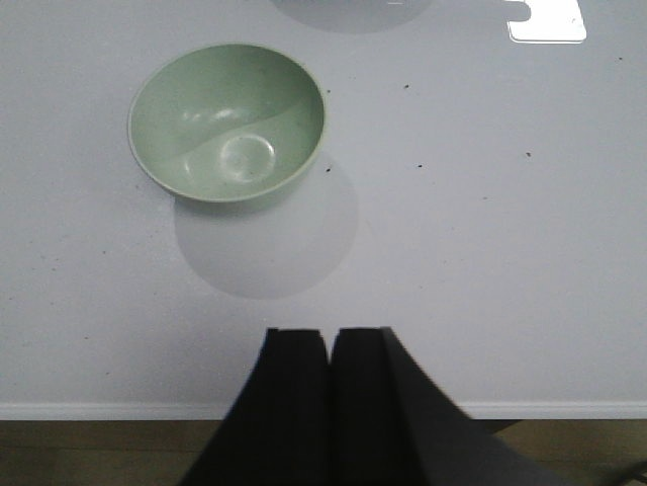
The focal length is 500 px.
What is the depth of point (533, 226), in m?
0.367
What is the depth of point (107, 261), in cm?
35.3
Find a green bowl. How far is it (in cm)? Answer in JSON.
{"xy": [225, 122], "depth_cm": 41.3}
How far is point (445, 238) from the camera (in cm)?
36.2
